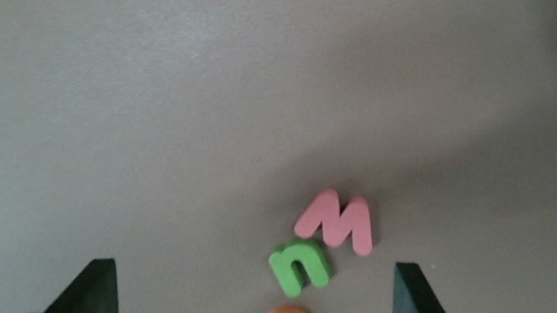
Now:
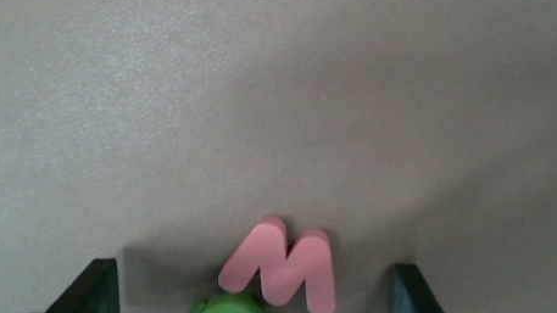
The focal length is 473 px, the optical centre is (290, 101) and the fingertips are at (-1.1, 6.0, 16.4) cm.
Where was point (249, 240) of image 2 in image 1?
[315, 203]
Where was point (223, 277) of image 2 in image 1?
[298, 227]
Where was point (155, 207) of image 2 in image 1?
[238, 165]
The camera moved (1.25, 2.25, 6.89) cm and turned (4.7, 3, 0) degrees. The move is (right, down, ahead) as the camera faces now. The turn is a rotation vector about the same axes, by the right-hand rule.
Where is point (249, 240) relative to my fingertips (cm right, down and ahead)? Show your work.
Same point in image 1: (315, 203)
Lens distortion: small
Without the rotation = (315, 203) rotated by (-4.7, -3, 0) degrees = (290, 244)
Shift in x = 290 - 249 = 41 px
Pixels from centre = 290 - 290 = 0 px
Depth = (focal length * move right - pixels from centre * move ahead) / shift = (473 * 1.25 - 0 * 6.89) / 41 = (591.25 - 0) / 41 = 591.25 / 41 = 14.4 cm
Right of the camera = (x - centre x) * depth / focal length = (249 - 290) * 14.4 / 473 = -1.2 cm
Down from the camera = (y - centre y) * depth / focal length = (240 - 101) * 14.4 / 473 = 4.2 cm
Offset = (right, down, depth) - fingertips = (-1.2, 4.2, 14.4) - (-1.1, 6.0, 16.4) = (-0.1, -1.8, -2.0) cm
Between the fingers? no
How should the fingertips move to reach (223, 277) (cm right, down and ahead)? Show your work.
Same point in image 1: (298, 227)
Lens distortion: small
Without the rotation = (298, 227) rotated by (-4.7, -3, 0) degrees = (273, 270)
Shift in x = 273 - 223 = 50 px
Pixels from centre = 273 - 290 = -17 px
Depth = (focal length * move right - pixels from centre * move ahead) / shift = (473 * 1.25 - (-17) * 6.89) / 50 = (591.25 - (-117.13)) / 50 = 708.38 / 50 = 14.2 cm
Right of the camera = (x - centre x) * depth / focal length = (223 - 290) * 14.2 / 473 = -2.0 cm
Down from the camera = (y - centre y) * depth / focal length = (277 - 101) * 14.2 / 473 = 5.3 cm
Offset = (right, down, depth) - fingertips = (-2.0, 5.3, 14.2) - (-1.1, 6.0, 16.4) = (-0.9, -0.7, -2.2) cm
Between the fingers? yes
